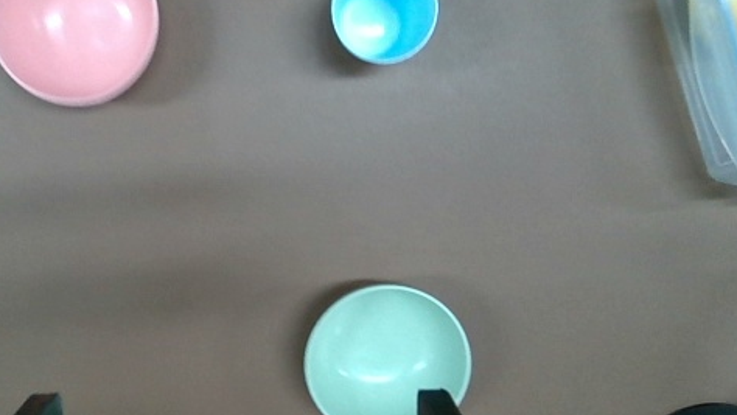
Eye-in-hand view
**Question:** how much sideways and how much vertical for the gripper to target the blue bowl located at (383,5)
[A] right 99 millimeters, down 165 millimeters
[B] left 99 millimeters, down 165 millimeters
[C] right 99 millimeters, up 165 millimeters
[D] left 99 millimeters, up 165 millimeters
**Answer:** [C]

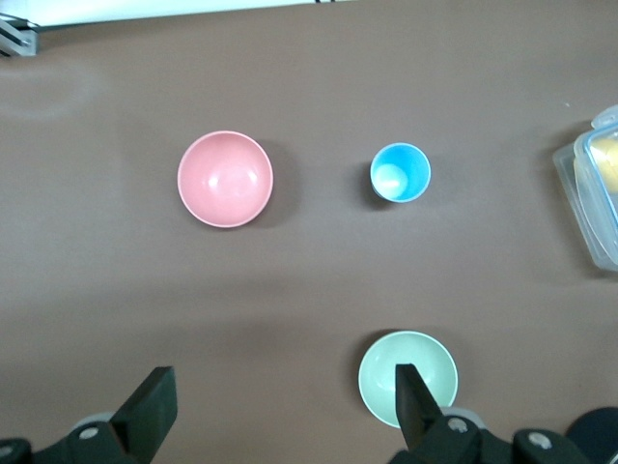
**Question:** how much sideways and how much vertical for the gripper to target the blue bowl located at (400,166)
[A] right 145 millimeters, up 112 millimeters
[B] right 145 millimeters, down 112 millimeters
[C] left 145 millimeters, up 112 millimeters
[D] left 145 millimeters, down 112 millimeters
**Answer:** [A]

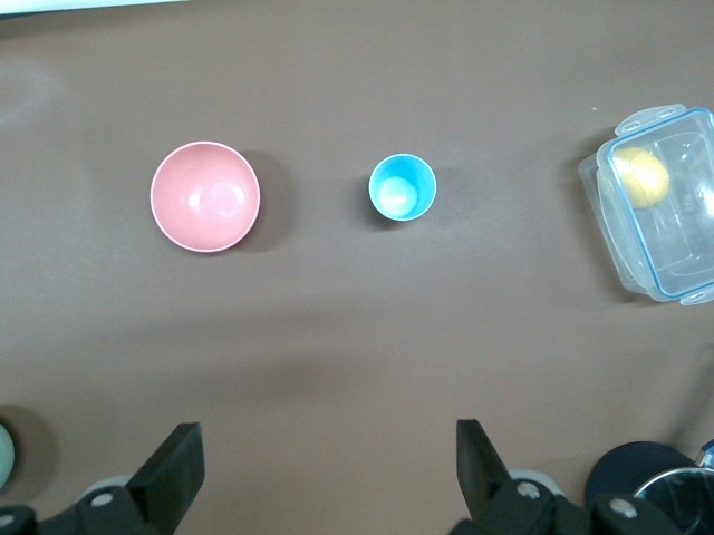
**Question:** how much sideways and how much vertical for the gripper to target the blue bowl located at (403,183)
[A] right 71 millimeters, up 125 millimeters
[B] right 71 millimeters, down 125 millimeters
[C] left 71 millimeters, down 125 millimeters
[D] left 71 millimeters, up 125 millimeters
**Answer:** [A]

